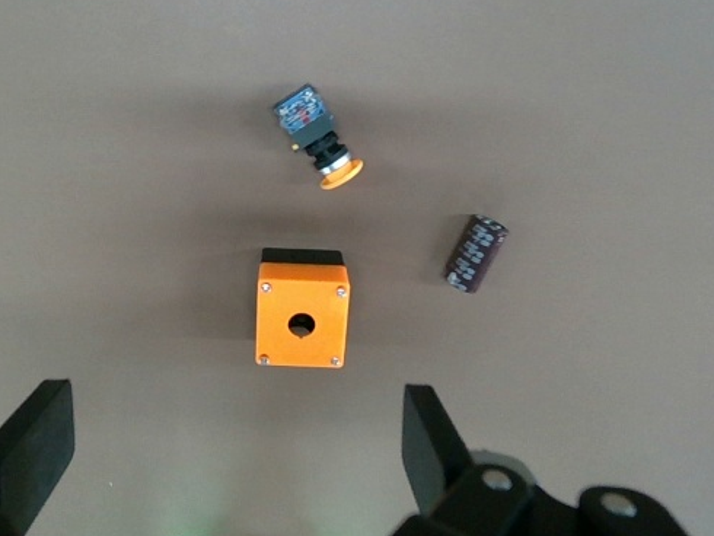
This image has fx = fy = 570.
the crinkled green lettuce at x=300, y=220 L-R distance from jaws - not in the image
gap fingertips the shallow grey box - shallow grey box not found
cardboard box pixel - can't see any cardboard box
the box fingertip range - 31.1 cm
